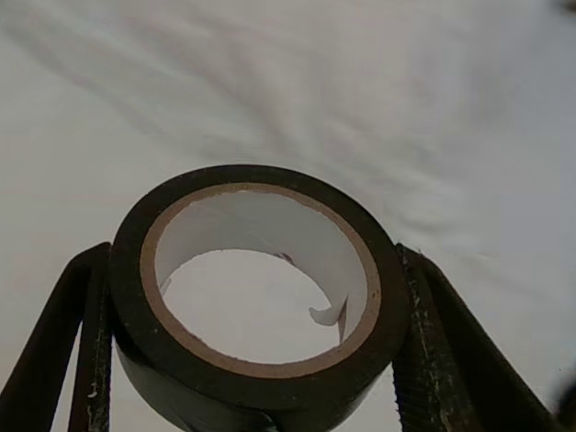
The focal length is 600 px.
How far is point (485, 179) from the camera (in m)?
0.432
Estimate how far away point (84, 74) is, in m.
0.483
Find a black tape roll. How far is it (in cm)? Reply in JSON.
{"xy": [253, 403], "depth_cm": 9.0}
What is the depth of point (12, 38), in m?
0.501
